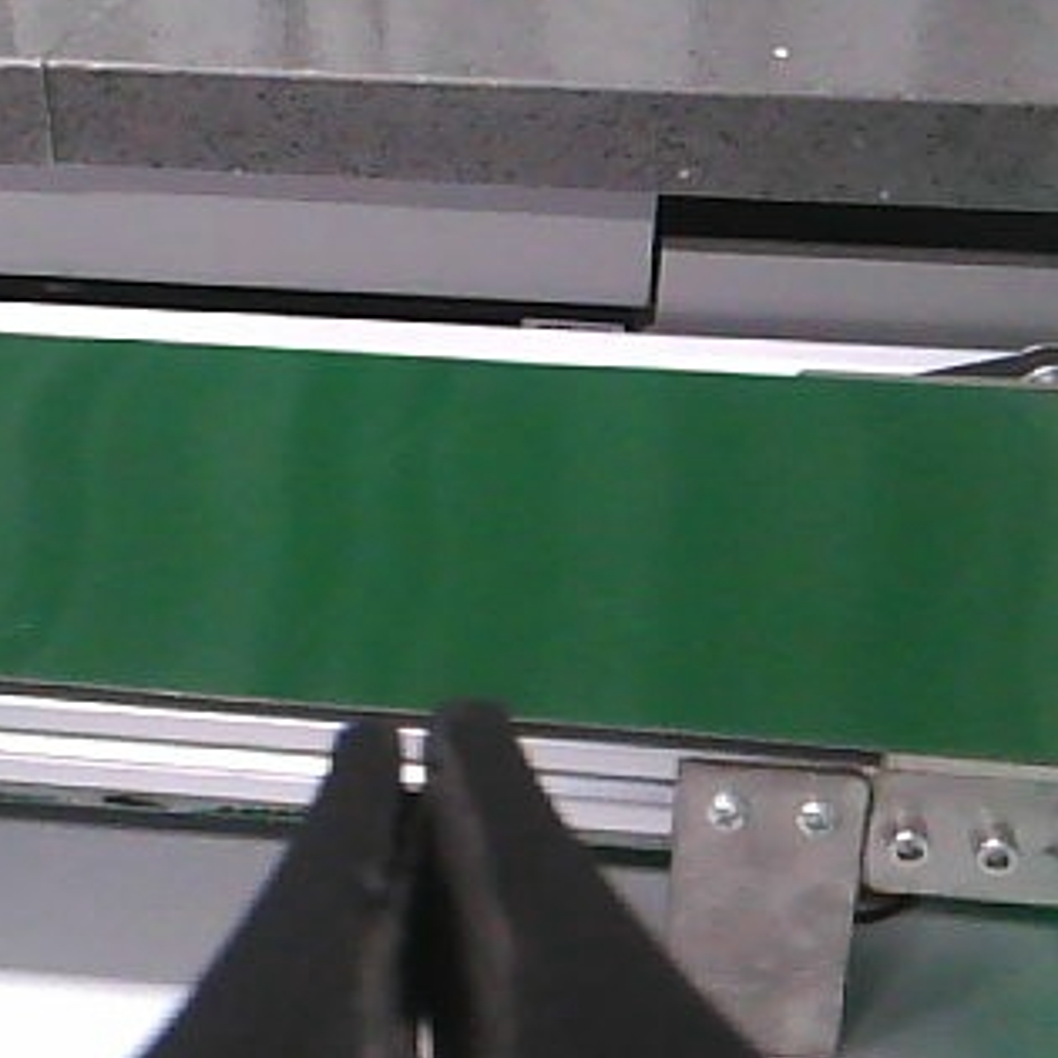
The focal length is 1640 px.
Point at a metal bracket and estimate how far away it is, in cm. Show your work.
Position in the image: (764, 831)
Opposite edges: (668, 898), (852, 915)
Span in the image = √((852 − 668)² + (915 − 898)²) = 185 px
True span ≈ 3.2 cm
Depth = focal length × true span / span in the image = 1640 × 3.2 / 185 = 28.4 cm
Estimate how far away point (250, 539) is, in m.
0.350
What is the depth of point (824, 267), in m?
0.591
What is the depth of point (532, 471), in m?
0.374
